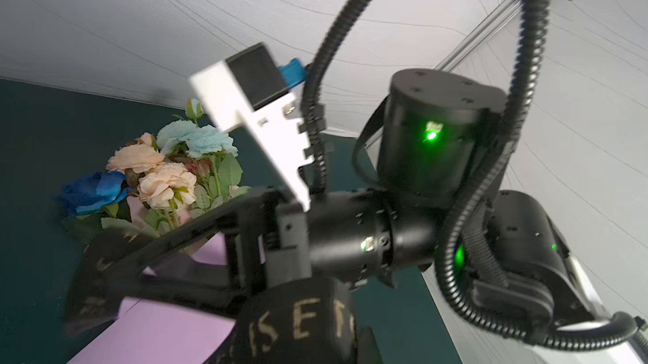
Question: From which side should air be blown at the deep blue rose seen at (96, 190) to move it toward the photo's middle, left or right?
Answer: left

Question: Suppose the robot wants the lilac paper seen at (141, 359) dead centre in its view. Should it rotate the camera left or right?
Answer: left

